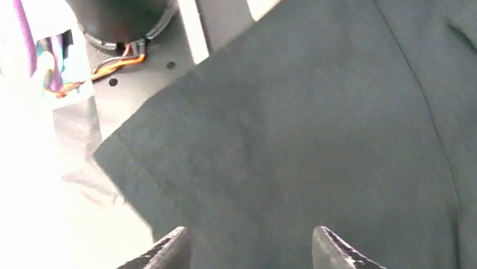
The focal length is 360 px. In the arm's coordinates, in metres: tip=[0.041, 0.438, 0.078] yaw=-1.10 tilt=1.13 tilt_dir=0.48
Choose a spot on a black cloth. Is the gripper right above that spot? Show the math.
Black cloth: at (376, 112)
Spot straight below the gripper: (256, 251)
Error right in the image ≈ 0.077 m
Error up in the image ≈ 0.087 m
Image right, in the arm's axes = (cos(yaw), sin(yaw)) = (cos(-1.10), sin(-1.10)) = (0.454, -0.891)
Image up, in the arm's axes = (-sin(yaw), cos(yaw)) = (0.891, 0.454)
Move = error right × image right + error up × image up = 0.077 × (0.454, -0.891) + 0.087 × (0.891, 0.454) = (0.112, -0.029) m
Target = tip + move = (0.041, 0.438) + (0.112, -0.029) = (0.153, 0.409) m
Length of the move = √(0.112² + (-0.029)²) = 0.116 m
Lined up (within 0.02 m)? 0.116 ≥ 0.02, so no
